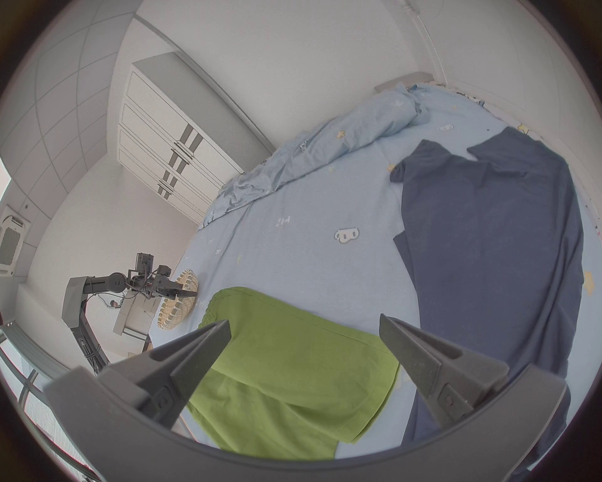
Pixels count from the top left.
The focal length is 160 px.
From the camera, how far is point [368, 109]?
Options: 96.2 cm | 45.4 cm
45.4 cm

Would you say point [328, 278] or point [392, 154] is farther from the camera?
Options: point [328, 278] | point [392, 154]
point [392, 154]

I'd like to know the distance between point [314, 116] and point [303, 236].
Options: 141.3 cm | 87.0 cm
141.3 cm

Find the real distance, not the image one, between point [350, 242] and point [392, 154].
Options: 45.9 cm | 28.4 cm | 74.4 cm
28.4 cm

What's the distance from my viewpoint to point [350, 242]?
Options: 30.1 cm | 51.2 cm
30.1 cm

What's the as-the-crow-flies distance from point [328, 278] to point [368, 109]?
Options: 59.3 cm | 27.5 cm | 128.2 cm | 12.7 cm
59.3 cm

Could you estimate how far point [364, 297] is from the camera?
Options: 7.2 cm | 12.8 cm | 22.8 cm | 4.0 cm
22.8 cm

